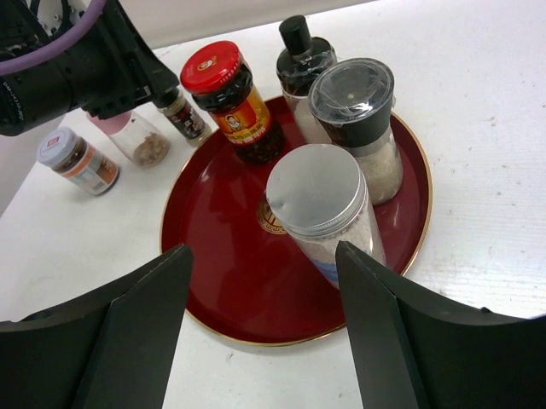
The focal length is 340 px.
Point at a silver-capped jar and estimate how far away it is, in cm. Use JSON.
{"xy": [319, 200], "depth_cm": 18.8}
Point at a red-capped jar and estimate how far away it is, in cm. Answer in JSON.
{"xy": [223, 89], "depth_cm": 31.9}
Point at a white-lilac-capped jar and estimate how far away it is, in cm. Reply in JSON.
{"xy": [78, 160], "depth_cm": 46.6}
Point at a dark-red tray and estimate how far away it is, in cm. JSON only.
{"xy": [222, 281], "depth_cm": 36.1}
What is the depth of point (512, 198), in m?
0.294
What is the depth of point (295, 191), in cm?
19.7
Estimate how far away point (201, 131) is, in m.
0.475
